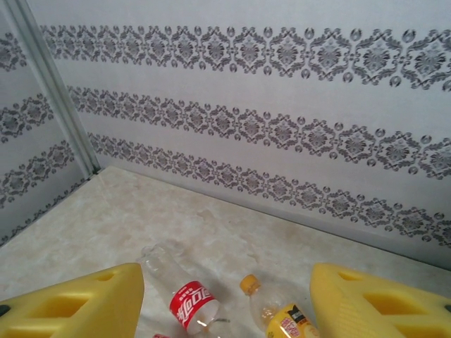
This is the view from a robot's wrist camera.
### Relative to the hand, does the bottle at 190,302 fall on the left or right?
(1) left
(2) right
1

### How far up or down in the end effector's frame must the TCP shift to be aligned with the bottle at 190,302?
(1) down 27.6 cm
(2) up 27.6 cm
1

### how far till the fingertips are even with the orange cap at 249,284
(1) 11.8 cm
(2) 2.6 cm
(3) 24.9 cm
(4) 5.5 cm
3

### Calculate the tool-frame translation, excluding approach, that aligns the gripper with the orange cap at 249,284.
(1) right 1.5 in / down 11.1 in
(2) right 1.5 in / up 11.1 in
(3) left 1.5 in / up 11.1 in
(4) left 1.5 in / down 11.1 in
1

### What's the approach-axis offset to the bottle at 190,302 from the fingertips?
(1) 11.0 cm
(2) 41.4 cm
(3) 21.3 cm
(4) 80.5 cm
3

